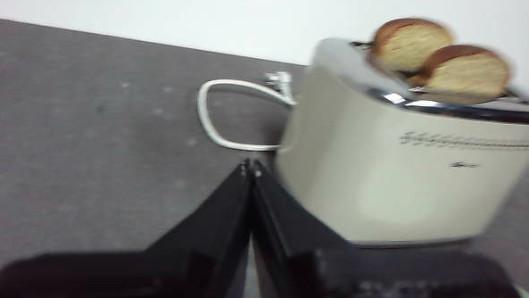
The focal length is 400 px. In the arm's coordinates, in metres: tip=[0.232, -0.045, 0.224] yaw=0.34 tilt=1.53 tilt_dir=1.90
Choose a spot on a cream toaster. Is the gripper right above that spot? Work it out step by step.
Cream toaster: at (392, 162)
Where the gripper would land: below the image
Offset right in the image: about 0.153 m
Offset up in the image: about 0.196 m
Image right, in the arm's axes = (cos(yaw), sin(yaw)) = (cos(0.34), sin(0.34)) = (0.943, 0.333)
Image up, in the arm's axes = (-sin(yaw), cos(yaw)) = (-0.333, 0.943)
Move = offset right * image right + offset up * image up = 0.153 * (0.943, 0.333) + 0.196 * (-0.333, 0.943) = (0.079, 0.236) m
Target = tip + move = (0.232, -0.045) + (0.079, 0.236) = (0.311, 0.191) m
Distance to move = sqrt(0.079^2 + 0.236^2) = 0.249 m
Lined up (within 0.02 m)? 0.249 >= 0.02, so no
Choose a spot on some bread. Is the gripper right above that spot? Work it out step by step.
Bread: at (468, 69)
Where the gripper would land: below the image
Offset right in the image: about 0.206 m
Offset up in the image: about 0.240 m
Image right, in the arm's axes = (cos(yaw), sin(yaw)) = (cos(0.34), sin(0.34)) = (0.943, 0.333)
Image up, in the arm's axes = (-sin(yaw), cos(yaw)) = (-0.333, 0.943)
Move = offset right * image right + offset up * image up = 0.206 * (0.943, 0.333) + 0.240 * (-0.333, 0.943) = (0.114, 0.295) m
Target = tip + move = (0.232, -0.045) + (0.114, 0.295) = (0.346, 0.250) m
Distance to move = sqrt(0.114^2 + 0.295^2) = 0.316 m
Lined up (within 0.02 m)? 0.316 >= 0.02, so no
